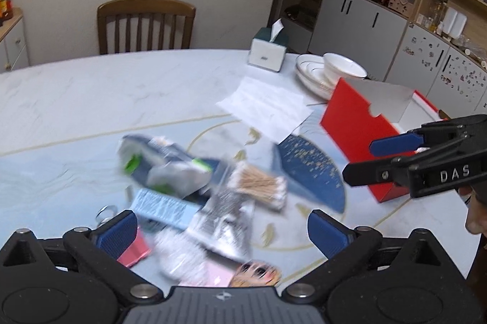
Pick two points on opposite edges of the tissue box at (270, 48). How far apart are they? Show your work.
Real span ≈ 8.7 cm
Endpoints: (251, 43), (285, 53)
Span in pixels = √((285 − 251)² + (53 − 43)²) = 35 px
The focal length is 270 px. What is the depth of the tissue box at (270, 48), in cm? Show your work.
Distance = focal length × real span ÷ span in pixels = 270 × 8.7 ÷ 35 = 67.1 cm
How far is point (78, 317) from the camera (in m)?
0.045
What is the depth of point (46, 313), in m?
0.043
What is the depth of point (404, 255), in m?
0.066
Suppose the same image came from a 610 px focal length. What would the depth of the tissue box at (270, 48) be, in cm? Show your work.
Distance = focal length × real span ÷ span in pixels = 610 × 8.7 ÷ 35 = 151.6 cm
